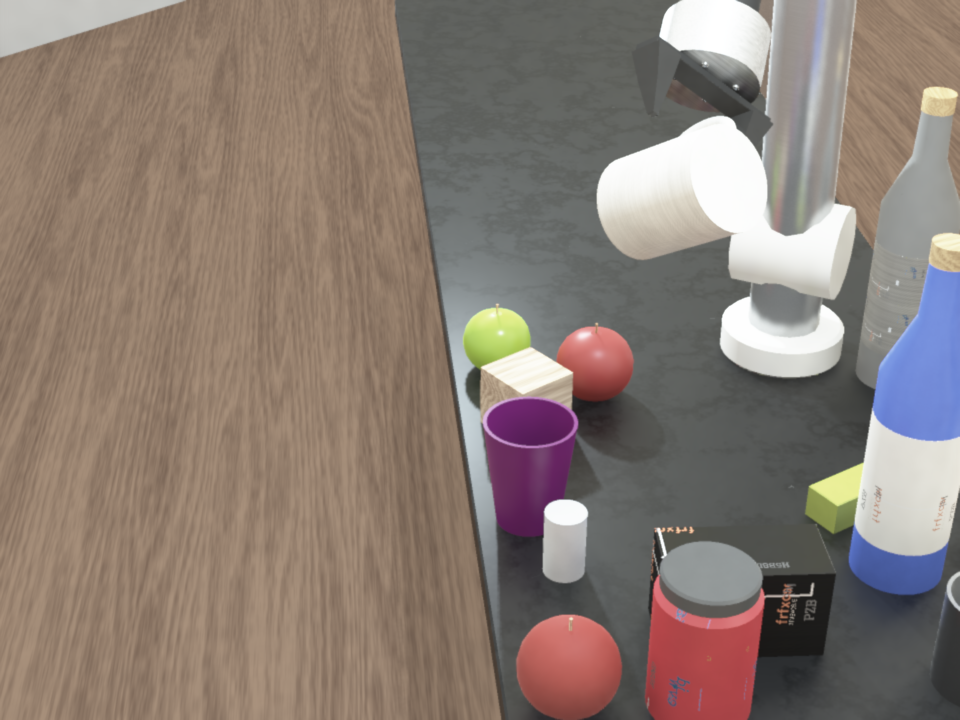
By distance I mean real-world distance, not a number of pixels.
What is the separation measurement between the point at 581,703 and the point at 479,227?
86.4 centimetres

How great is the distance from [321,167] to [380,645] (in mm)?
1733

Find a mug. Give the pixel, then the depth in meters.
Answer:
(683,191), 1.060 meters

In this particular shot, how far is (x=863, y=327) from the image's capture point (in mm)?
1524

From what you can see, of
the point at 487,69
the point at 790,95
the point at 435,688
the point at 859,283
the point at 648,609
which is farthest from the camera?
the point at 487,69

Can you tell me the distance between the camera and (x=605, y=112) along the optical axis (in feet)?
7.140

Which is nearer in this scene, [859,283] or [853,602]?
[853,602]

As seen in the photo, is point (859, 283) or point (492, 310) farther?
point (859, 283)

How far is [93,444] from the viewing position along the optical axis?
262.0 centimetres

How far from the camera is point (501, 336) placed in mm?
1510

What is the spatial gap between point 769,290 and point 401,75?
282.4cm

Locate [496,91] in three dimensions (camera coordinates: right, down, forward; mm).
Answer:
(24, -395, 2247)

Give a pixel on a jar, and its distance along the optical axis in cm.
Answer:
(704,634), 104.9 cm

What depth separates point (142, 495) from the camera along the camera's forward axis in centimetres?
249.2

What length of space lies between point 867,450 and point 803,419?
0.829ft

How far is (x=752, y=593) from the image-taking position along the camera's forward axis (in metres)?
1.050

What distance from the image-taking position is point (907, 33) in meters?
4.550

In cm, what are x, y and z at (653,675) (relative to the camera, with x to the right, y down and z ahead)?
(12.5, 22.7, 110.1)

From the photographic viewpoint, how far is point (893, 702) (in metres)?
1.139
